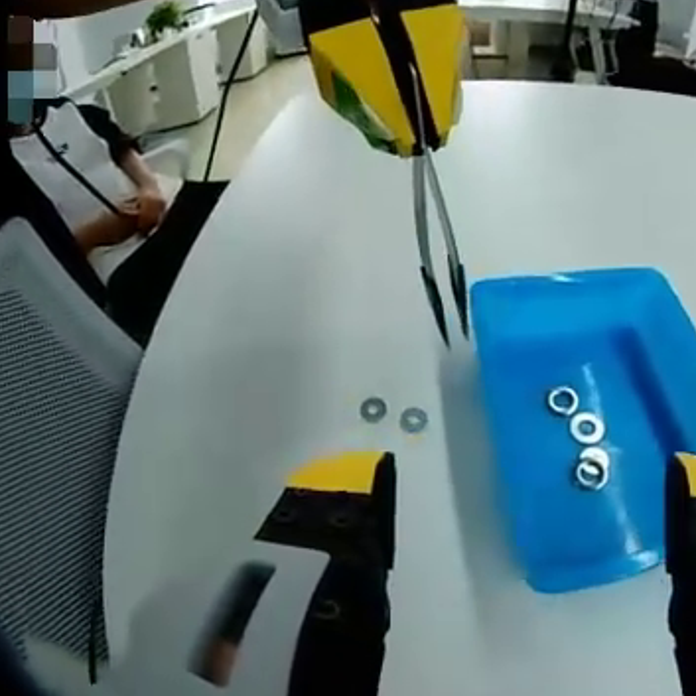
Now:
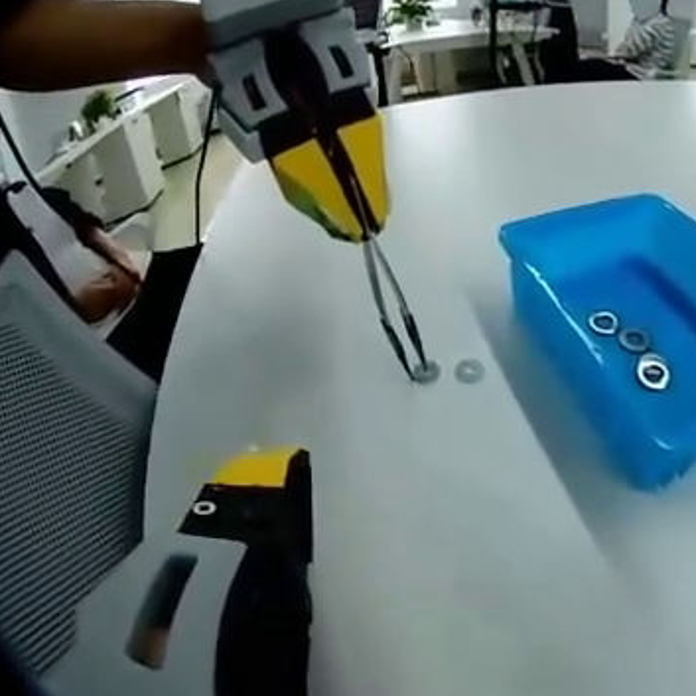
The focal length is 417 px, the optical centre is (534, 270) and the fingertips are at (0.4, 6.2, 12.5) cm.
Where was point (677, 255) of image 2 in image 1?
[662, 341]
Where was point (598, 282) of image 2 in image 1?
[570, 354]
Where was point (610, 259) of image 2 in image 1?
[593, 329]
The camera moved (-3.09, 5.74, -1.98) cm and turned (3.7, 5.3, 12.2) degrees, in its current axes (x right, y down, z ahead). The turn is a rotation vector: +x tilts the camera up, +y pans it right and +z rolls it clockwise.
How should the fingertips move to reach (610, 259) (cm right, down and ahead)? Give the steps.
In image 1: (593, 329)
Lens distortion: small
Corrected for the turn = (593, 329) rotated by (-3.7, -5.3, -12.2) degrees = (569, 346)
Disparity in y = 346 - 259 = 87 px
Pixels from centre = 346 - 270 = 76 px
Depth = (focal length * move down - pixels from centre * move ahead) / disparity = (417 * 5.74 - 76 * (-1.98)) / 87 = (2393.58 - (-150.48)) / 87 = 2544.06 / 87 = 29.2 cm
Right of the camera = (x - centre x) * depth / focal length = (610 - 534) * 29.2 / 417 = 5.3 cm
Down from the camera = (y - centre y) * depth / focal length = (259 - 270) * 29.2 / 417 = -0.8 cm
From the fingertips = (right, down, depth) - fingertips = (5.3, -0.8, 29.2) - (0.4, 6.2, 12.5) = (4.9, -7.0, 16.7) cm
Between the fingers? no
